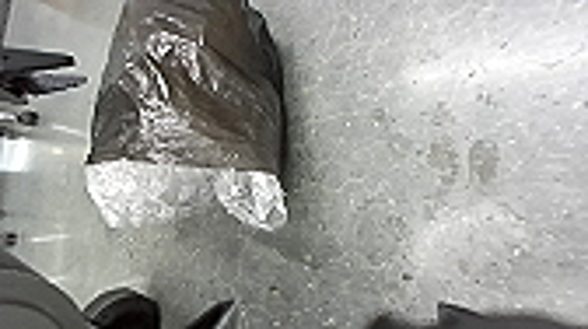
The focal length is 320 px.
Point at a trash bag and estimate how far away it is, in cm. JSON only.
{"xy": [183, 155], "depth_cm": 34.9}
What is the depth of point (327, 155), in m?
0.445
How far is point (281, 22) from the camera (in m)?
0.535
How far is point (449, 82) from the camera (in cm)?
36.1
